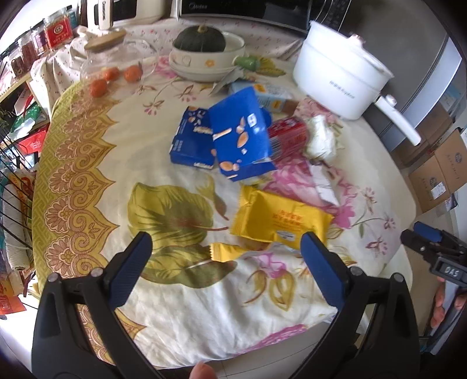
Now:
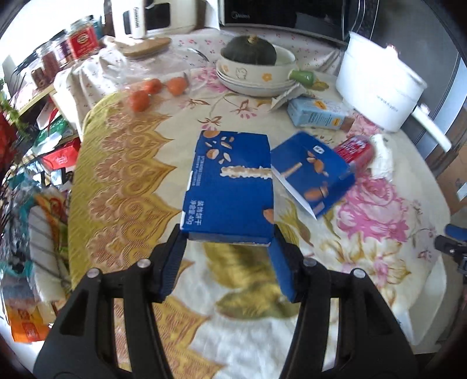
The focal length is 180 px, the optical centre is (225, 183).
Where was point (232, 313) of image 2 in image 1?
[146, 274]
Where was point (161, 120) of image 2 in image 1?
[113, 105]
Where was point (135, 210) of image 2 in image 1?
[81, 182]
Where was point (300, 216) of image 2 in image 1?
[218, 190]
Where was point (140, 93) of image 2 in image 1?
[99, 81]
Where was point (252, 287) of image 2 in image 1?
[163, 252]
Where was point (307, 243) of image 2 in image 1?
[221, 217]
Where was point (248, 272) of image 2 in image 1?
[160, 237]
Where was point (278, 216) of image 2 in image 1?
[195, 188]
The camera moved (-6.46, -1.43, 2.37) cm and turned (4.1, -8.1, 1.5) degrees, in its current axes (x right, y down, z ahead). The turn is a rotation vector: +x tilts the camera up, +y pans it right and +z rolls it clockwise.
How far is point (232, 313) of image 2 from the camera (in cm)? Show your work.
Match in image 1: (146, 274)
Lens distortion: too large to triangulate
Estimated depth ≈ 13.9 cm
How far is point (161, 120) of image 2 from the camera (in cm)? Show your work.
Match in image 1: (113, 105)
Lens distortion: too large to triangulate
Estimated depth ≈ 27.4 cm
